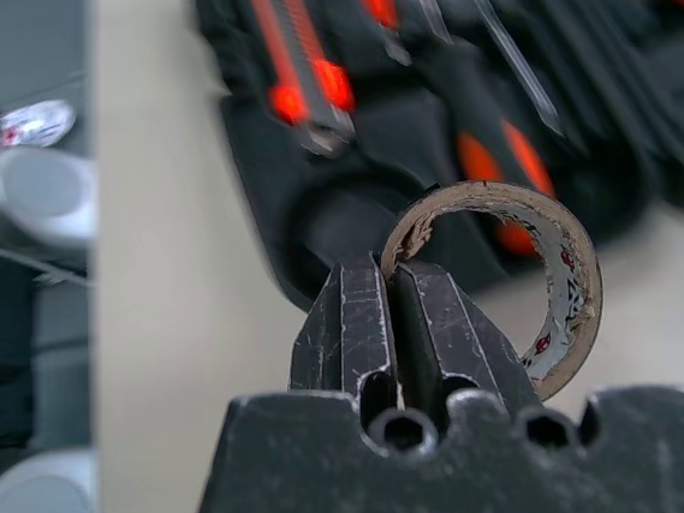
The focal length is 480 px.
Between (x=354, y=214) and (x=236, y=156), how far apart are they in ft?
0.16

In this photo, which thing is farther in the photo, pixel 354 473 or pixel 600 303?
pixel 600 303

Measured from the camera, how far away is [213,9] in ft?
0.67

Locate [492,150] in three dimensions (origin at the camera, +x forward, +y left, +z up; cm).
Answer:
(16.9, -5.4, 3.8)

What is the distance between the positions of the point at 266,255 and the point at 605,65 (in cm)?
14.4

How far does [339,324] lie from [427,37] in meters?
0.16

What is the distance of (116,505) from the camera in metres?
0.16

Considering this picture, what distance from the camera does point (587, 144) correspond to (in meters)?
0.17

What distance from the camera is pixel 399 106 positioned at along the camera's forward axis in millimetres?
180

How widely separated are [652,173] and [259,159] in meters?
0.14

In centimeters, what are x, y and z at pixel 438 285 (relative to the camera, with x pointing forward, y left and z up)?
(8.1, -1.7, -0.5)

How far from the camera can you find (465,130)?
6.88 inches

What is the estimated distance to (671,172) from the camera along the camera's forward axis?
0.548ft

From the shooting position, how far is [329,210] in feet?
0.58

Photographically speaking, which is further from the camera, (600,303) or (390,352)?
(600,303)

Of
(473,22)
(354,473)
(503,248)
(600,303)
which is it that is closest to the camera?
(354,473)

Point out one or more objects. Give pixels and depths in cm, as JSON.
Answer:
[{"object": "small dark tape roll", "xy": [557, 285], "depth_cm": 10.1}]

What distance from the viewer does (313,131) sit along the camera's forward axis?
0.604 feet
